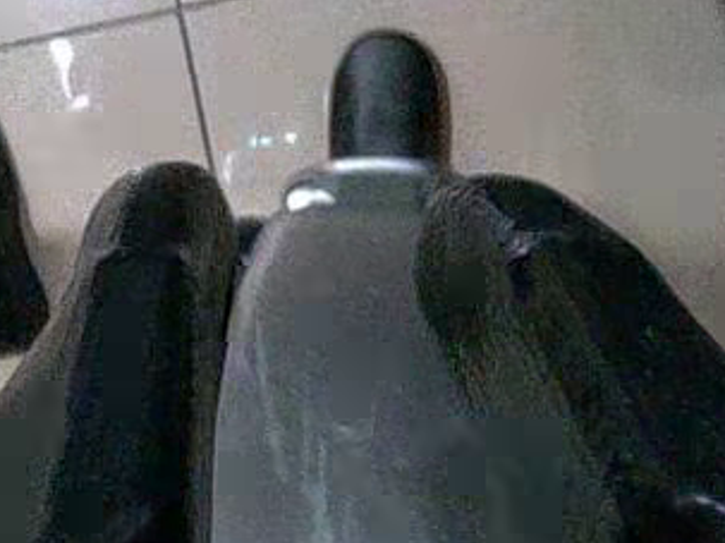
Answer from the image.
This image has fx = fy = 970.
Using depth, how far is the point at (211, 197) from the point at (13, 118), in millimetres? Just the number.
571
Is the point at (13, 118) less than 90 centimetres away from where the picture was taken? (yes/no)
Yes.
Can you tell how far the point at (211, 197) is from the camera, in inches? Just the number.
3.2
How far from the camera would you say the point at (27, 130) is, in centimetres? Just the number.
60.5
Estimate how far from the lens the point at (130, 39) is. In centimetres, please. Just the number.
58.6
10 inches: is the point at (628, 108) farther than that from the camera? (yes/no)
Yes.
